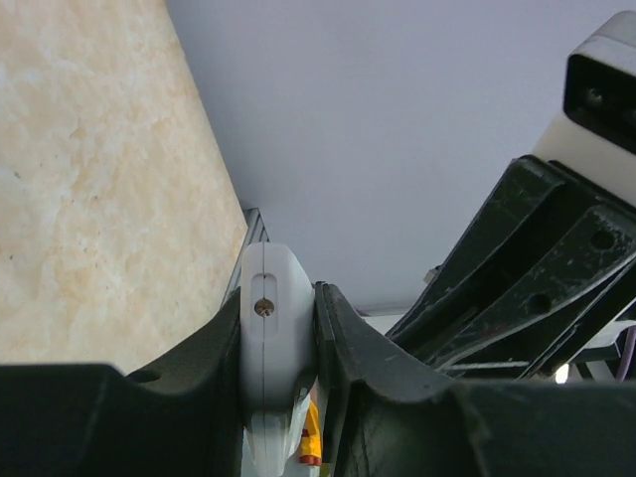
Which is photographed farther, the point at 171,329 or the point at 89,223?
the point at 171,329

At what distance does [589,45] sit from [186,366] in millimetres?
172

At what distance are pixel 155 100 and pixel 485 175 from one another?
542mm

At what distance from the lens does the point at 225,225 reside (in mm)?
665

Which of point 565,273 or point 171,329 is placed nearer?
point 565,273

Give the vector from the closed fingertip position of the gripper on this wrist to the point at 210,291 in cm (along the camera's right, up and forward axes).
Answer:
(-13.8, -5.3, 43.0)

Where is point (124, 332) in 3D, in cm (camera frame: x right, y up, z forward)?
(-18.1, -8.8, 38.8)

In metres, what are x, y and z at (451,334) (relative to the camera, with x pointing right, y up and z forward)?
(0.055, -0.040, 0.183)

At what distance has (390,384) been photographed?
7.5 centimetres

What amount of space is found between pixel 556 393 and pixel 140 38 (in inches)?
22.17

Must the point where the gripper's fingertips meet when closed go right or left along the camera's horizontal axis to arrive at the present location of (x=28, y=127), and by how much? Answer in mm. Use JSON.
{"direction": "left", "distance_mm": 210}

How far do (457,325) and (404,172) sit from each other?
1.959 ft

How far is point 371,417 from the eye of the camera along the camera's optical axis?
65mm

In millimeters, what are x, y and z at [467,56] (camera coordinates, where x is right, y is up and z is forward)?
(217, 267, 640)

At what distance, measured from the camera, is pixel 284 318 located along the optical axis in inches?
4.31

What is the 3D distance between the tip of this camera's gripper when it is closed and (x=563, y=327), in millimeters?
120

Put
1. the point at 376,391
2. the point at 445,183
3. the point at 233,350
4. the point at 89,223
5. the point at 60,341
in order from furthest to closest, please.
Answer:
the point at 445,183
the point at 89,223
the point at 60,341
the point at 233,350
the point at 376,391

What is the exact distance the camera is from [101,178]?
1.263 ft

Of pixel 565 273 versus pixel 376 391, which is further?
pixel 565 273

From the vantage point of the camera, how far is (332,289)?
144 mm

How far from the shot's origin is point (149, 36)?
509 millimetres

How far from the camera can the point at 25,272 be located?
0.289 m

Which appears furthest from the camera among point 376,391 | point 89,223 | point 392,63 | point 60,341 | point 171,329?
point 392,63

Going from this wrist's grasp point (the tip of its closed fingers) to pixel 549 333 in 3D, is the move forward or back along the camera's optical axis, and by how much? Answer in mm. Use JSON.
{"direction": "forward", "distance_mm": 40}

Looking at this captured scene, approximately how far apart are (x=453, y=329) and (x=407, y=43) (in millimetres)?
557

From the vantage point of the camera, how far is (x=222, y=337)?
0.098m
